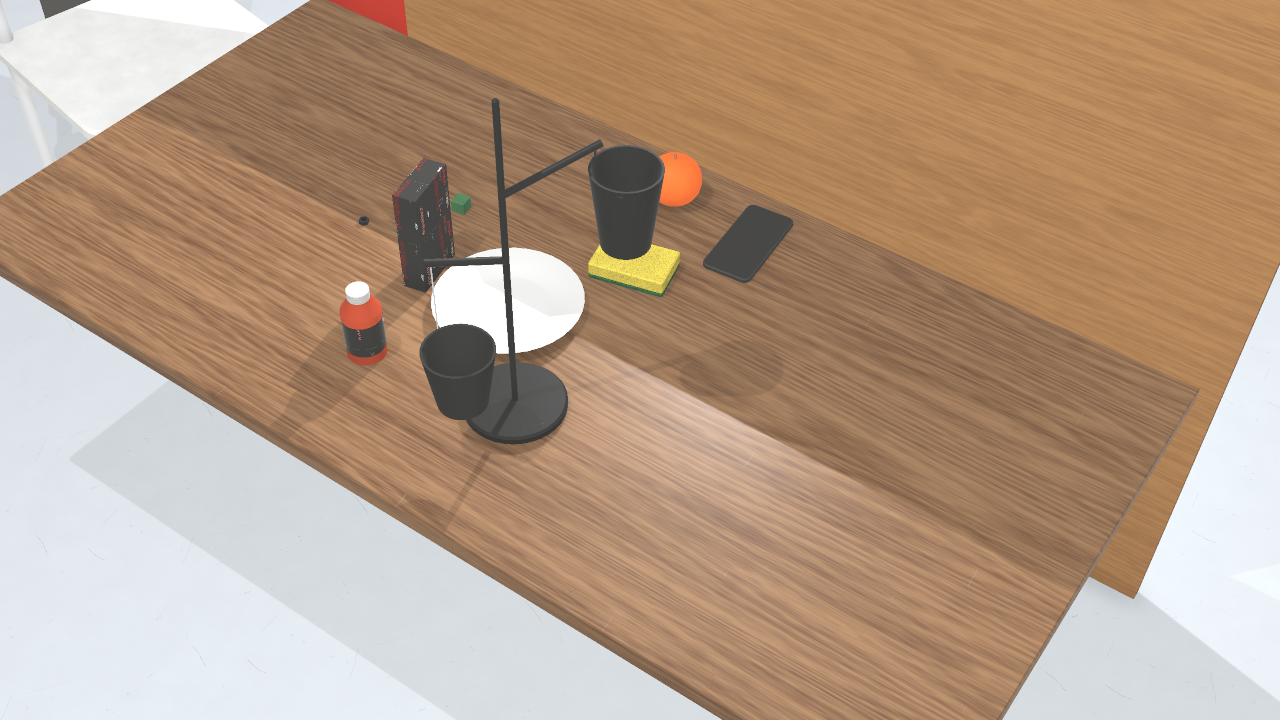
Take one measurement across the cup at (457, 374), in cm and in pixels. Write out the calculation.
Physical size: about 11.4 cm
Edges: (457, 324), (457, 419)
Size in pixels = 419 - 324 = 95 px
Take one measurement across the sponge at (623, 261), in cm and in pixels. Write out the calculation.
Physical size: about 11.5 cm
Edges: (594, 254), (673, 275)
Size in pixels = sqrt((673 - 594)^2 + (275 - 254)^2) = 82 px
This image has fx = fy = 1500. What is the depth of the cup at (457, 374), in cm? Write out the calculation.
Distance = focal length * physical size / size in pixels = 1500 * 11.4 / 95 = 180.0 cm
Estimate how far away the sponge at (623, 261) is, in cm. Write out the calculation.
Distance = focal length * physical size / size in pixels = 1500 * 11.5 / 82 = 210.4 cm
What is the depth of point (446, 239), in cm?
208.6
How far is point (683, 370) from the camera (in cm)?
197.9
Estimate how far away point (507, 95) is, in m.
2.40
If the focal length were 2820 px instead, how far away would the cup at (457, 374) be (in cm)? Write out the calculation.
Distance = focal length * physical size / size in pixels = 2820 * 11.4 / 95 = 338.4 cm
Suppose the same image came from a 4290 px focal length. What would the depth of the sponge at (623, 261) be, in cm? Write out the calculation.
Distance = focal length * physical size / size in pixels = 4290 * 11.5 / 82 = 601.6 cm
